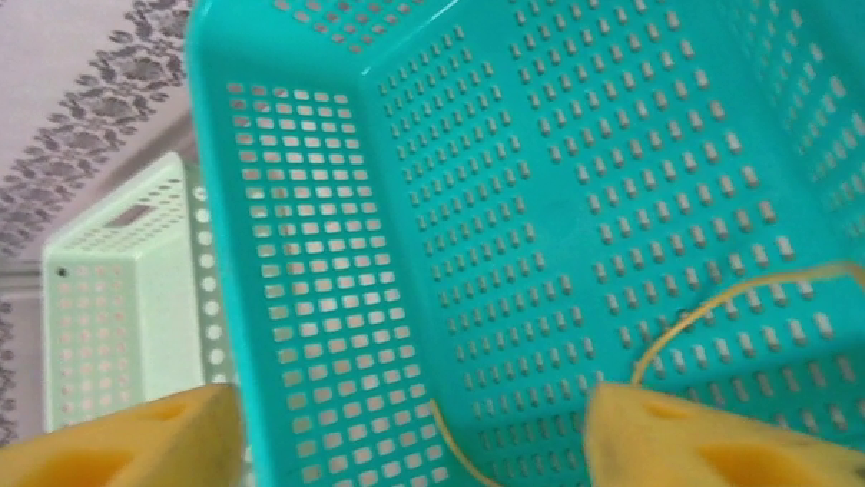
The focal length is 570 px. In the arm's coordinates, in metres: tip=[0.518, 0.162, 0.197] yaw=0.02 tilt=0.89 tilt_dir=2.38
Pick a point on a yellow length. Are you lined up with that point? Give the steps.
Yellow length: at (837, 269)
Spot straight below the gripper: (704, 325)
Gap right in the picture ≈ 0.046 m
Gap up in the picture ≈ 0.022 m
Picture right, in the arm's axes = (cos(yaw), sin(yaw)) = (cos(0.02), sin(0.02)) = (1.000, 0.020)
Picture up, in the arm's axes = (-sin(yaw), cos(yaw)) = (-0.020, 1.000)
Move = gap right * picture right + gap up * picture up = 0.046 * (1.000, 0.020) + 0.022 * (-0.020, 1.000) = (0.046, 0.023) m
Target = tip + move = (0.518, 0.162) + (0.046, 0.023) = (0.564, 0.185) m
Length of the move = sqrt(0.046^2 + 0.023^2) = 0.051 m
Lined up (within 0.02 m)? 0.051 >= 0.02, so no
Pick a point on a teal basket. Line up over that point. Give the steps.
Teal basket: at (524, 99)
Spot straight below the gripper: (704, 325)
Gap right in the picture ≈ -0.077 m
Gap up in the picture ≈ 0.110 m
Picture right, in the arm's axes = (cos(yaw), sin(yaw)) = (cos(0.02), sin(0.02)) = (1.000, 0.020)
Picture up, in the arm's axes = (-sin(yaw), cos(yaw)) = (-0.020, 1.000)
Move = gap right * picture right + gap up * picture up = -0.077 * (1.000, 0.020) + 0.110 * (-0.020, 1.000) = (-0.079, 0.108) m
Target = tip + move = (0.518, 0.162) + (-0.079, 0.108) = (0.439, 0.270) m
Length of the move = sqrt((-0.079)^2 + 0.108^2) = 0.134 m
Lined up before moving (within 0.02 m)? 0.134 >= 0.02, so no
